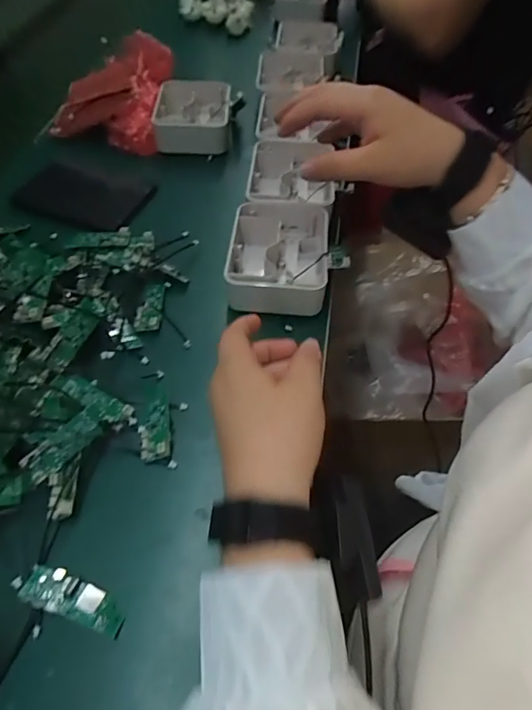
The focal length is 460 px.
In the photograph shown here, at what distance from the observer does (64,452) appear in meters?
0.358

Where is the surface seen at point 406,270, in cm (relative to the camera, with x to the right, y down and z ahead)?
(22.1, -13.2, 72.2)

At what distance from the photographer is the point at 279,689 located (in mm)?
198

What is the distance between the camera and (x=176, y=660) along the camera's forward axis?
0.966ft

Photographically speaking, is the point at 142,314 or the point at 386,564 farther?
the point at 142,314

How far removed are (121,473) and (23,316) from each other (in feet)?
0.519

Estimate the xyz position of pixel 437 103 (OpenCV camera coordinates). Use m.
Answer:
(0.325, -0.477, 0.872)

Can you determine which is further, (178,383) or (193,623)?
(178,383)

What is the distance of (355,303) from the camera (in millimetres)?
764

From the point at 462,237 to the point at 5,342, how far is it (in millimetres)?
395

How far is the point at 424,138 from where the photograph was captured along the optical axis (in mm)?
359

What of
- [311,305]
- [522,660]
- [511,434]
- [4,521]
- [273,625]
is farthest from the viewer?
[311,305]

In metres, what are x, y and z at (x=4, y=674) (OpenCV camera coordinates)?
(-0.165, 0.202, 0.290)

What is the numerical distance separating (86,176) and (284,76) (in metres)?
0.345

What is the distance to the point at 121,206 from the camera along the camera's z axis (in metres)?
0.566

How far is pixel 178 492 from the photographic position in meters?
0.360

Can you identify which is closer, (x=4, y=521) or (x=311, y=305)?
(x=4, y=521)

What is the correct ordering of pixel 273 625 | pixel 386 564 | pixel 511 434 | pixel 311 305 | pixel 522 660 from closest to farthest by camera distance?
pixel 522 660, pixel 273 625, pixel 511 434, pixel 386 564, pixel 311 305

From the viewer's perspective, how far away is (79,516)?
1.147ft

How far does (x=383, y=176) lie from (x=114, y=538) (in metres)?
0.348

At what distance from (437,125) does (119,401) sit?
343mm

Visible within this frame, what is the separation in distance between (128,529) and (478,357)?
819 millimetres

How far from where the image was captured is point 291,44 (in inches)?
29.58
